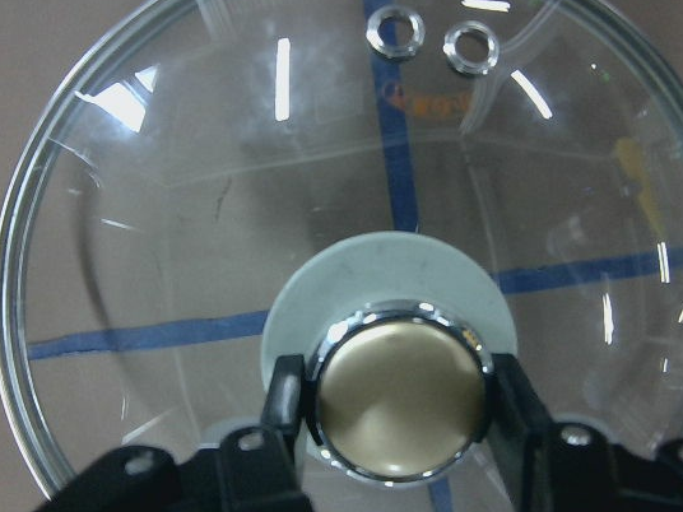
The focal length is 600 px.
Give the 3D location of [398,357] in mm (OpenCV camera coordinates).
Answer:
(13, 24, 141)

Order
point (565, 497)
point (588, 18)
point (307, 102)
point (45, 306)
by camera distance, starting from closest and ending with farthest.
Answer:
point (565, 497)
point (588, 18)
point (307, 102)
point (45, 306)

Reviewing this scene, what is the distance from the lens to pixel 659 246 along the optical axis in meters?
0.23

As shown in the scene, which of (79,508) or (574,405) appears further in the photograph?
(574,405)

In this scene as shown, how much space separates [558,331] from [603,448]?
14.0 centimetres

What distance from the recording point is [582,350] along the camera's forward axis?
0.791 feet

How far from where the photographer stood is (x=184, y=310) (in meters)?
0.23

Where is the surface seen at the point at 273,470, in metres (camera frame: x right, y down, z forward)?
(-0.012, 0.036, 0.102)

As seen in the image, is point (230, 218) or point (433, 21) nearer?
point (433, 21)

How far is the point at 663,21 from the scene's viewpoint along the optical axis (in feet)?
0.70

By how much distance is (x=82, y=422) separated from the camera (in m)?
0.25

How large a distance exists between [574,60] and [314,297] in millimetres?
128

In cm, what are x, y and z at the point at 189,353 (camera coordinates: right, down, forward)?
(-6.1, 3.9, 24.0)

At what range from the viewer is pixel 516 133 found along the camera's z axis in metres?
0.22

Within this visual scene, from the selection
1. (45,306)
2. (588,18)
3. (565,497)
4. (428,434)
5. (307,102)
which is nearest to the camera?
(565,497)

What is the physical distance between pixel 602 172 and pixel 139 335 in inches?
7.46

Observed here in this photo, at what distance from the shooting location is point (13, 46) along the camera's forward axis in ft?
0.71

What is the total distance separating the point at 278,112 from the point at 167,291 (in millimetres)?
81

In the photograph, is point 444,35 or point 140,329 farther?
point 140,329

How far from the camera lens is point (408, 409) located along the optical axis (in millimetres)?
141

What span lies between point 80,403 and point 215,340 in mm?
64

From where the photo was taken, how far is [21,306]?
0.624 feet

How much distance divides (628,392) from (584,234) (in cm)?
7.0
